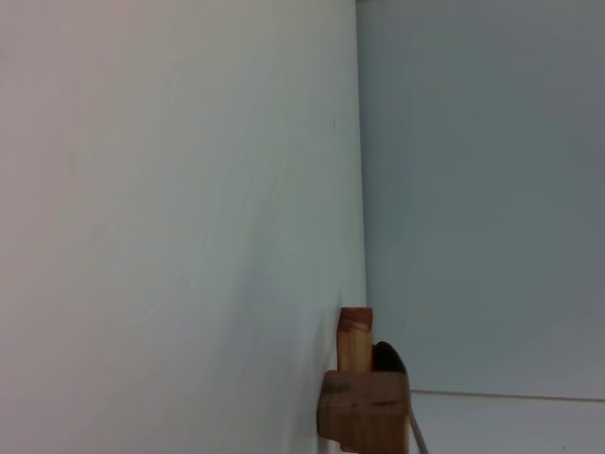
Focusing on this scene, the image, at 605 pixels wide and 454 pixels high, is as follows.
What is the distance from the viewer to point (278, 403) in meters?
0.138

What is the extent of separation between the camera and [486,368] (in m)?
0.591

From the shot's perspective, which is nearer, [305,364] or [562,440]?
[305,364]

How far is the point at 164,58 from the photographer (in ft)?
0.238

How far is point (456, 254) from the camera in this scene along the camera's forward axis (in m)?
0.534

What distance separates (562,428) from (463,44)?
42.0 cm

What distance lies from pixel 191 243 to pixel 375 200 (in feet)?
1.480

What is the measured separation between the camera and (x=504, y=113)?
18.33 inches

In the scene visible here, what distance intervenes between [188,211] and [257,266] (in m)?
0.041

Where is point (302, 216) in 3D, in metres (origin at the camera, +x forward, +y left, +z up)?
(0.182, -0.002, 0.004)

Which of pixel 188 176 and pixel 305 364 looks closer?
pixel 188 176

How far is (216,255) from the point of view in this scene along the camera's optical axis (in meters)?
0.092

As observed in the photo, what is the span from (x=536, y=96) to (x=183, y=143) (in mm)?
438

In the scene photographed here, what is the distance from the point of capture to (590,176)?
47.8 centimetres

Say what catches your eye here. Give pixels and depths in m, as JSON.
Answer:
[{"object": "blocks", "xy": [365, 407], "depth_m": 0.196}]

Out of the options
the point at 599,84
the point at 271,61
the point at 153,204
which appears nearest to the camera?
the point at 153,204

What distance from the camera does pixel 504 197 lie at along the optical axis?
499 mm

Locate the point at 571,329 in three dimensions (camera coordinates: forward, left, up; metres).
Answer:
(0.553, -0.262, -0.095)
